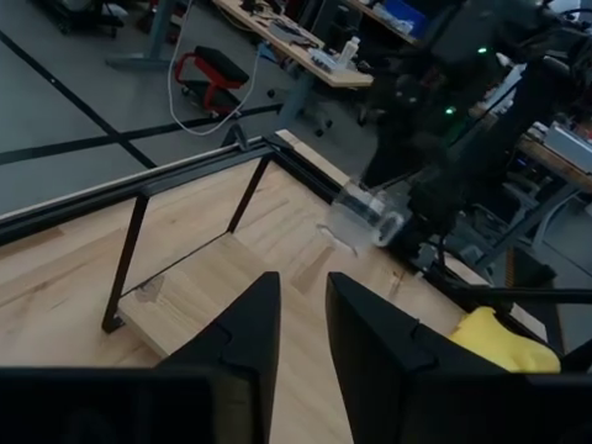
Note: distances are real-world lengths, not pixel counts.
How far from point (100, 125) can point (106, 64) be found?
862mm

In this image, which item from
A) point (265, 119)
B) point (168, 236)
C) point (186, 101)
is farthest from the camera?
point (265, 119)

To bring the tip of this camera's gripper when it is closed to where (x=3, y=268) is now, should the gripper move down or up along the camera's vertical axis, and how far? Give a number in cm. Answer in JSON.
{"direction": "down", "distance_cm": 2.7}

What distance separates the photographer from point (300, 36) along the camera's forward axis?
252.1 cm

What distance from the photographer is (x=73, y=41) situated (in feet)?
9.134

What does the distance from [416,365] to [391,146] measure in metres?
0.469

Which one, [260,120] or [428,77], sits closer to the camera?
[428,77]

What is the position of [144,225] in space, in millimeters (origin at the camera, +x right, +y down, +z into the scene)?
(-205, 4, 528)

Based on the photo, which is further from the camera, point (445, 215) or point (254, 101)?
point (254, 101)

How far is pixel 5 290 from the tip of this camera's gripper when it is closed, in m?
0.390

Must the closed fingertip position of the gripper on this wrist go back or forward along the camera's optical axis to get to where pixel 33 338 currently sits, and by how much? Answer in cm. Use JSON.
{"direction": "forward", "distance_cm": 24.2}

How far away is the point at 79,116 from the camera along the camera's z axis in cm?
214.9

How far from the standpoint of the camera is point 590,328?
2714mm

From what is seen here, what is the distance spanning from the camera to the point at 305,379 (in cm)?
42.2

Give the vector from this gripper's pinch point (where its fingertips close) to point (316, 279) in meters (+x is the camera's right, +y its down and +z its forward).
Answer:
(0.027, 0.070, 0.519)

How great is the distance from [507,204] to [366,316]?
288.3 centimetres

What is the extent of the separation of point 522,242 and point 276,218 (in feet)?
8.882

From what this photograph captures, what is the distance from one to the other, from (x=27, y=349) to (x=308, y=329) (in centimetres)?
29.0

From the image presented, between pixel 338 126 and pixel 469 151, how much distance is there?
3.390m

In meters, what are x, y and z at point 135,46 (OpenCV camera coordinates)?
(-1.342, -1.462, 3.242)

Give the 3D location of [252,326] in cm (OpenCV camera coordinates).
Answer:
(-0.8, 1.9, 7.2)

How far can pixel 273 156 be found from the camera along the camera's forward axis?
2.846 feet

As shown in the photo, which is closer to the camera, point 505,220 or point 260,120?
point 505,220

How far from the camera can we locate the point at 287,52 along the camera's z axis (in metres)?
2.148

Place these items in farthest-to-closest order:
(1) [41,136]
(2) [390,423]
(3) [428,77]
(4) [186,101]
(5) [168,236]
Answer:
(4) [186,101] → (1) [41,136] → (5) [168,236] → (3) [428,77] → (2) [390,423]

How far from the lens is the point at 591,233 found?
4.579 metres

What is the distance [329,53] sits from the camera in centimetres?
241.4
